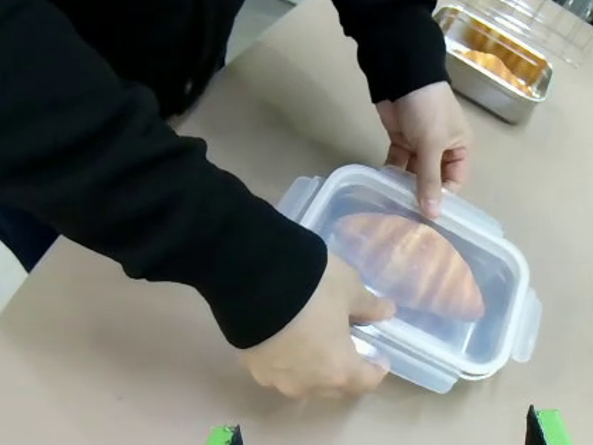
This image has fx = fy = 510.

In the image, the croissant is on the right.
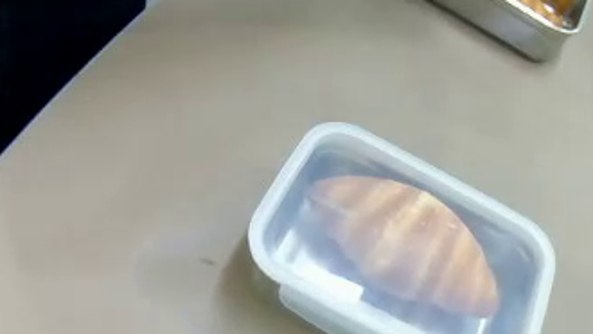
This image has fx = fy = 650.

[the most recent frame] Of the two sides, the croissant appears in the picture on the right.
